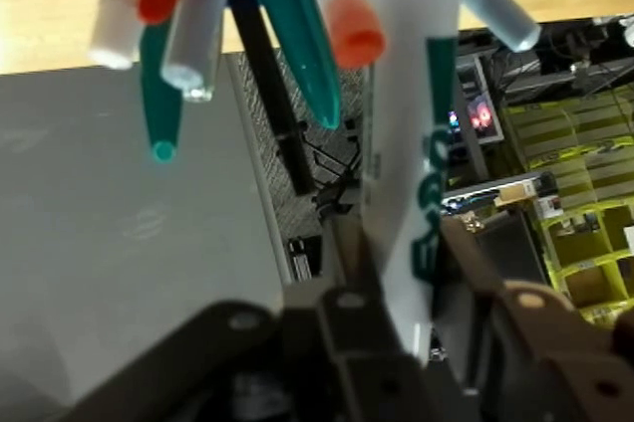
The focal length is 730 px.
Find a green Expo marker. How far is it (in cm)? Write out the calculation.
Pixel: (407, 158)
Opposite edges: (370, 148), (449, 150)
Apparent size = sqrt((449 - 370)^2 + (150 - 148)^2) = 79 px
True size ≈ 1.6 cm
Distance = focal length * true size / apparent size = 730 * 1.6 / 79 = 14.8 cm
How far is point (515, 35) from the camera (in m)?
0.165
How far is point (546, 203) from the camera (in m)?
3.595
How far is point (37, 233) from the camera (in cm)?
126.1
